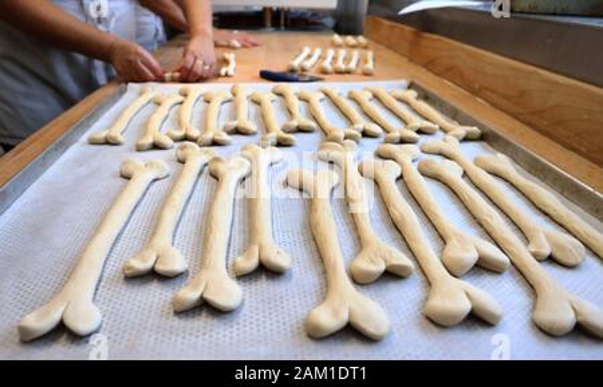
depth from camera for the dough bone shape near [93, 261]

Its depth is about 0.571 meters.

